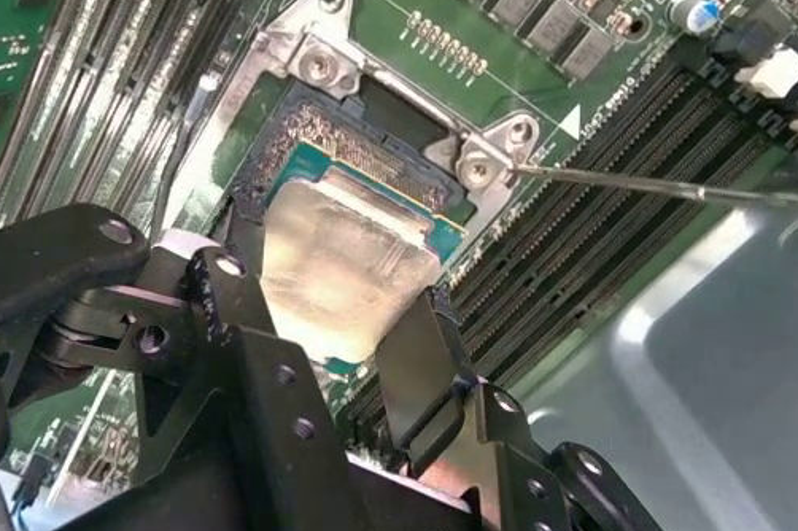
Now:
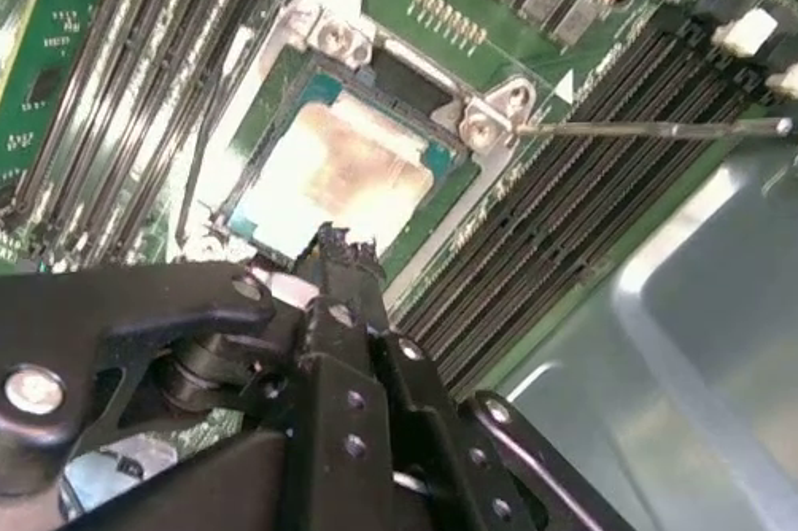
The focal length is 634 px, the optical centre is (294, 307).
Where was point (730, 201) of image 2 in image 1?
[743, 247]
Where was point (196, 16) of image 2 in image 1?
[162, 38]
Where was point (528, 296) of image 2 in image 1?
[523, 340]
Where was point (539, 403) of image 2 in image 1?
hidden
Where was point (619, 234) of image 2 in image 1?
[623, 279]
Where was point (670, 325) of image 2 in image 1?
[676, 381]
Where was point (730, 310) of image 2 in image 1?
[744, 372]
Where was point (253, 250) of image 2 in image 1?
hidden
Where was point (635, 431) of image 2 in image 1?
hidden
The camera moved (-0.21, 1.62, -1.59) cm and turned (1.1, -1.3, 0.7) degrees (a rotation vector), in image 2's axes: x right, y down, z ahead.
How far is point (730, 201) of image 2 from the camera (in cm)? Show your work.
Same point in image 1: (743, 247)
Lens distortion: small
Corrected for the turn = (743, 247) rotated by (-1.1, 1.3, -0.7) degrees = (763, 253)
Shift in y = 253 - 201 = 52 px
Pixels from centre = 253 - 307 = -54 px
Depth = (focal length * move down - pixels from centre * move ahead) / shift = (634 * 1.62 - (-54) * (-1.59)) / 52 = (1027.08 - 85.86) / 52 = 941.22 / 52 = 18.1 cm
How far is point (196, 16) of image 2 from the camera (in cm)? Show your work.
Same point in image 1: (162, 38)
Lens distortion: small
Corrected for the turn = (162, 38) rotated by (-1.1, 1.3, -0.7) degrees = (175, 55)
Shift in y = 55 - 16 = 39 px
Pixels from centre = 55 - 307 = -252 px
Depth = (focal length * move down - pixels from centre * move ahead) / shift = (634 * 1.62 - (-252) * (-1.59)) / 39 = (1027.08 - 400.68) / 39 = 626.4 / 39 = 16.1 cm
